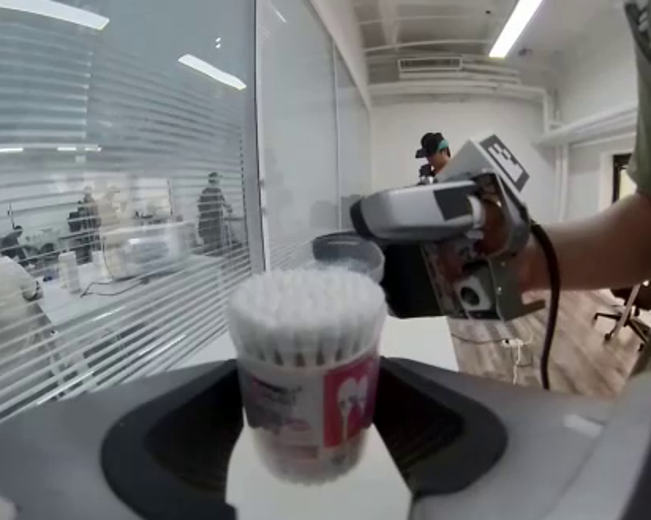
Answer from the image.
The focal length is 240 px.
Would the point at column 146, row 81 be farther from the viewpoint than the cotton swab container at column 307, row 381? Yes.
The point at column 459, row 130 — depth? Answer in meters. About 3.182 meters.
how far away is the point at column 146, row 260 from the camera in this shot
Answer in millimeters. About 414 millimeters.
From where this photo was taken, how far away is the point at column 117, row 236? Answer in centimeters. About 35.1 centimeters.
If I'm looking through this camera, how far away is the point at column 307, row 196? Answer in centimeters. About 115.4 centimeters.
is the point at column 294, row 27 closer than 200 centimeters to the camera Yes.
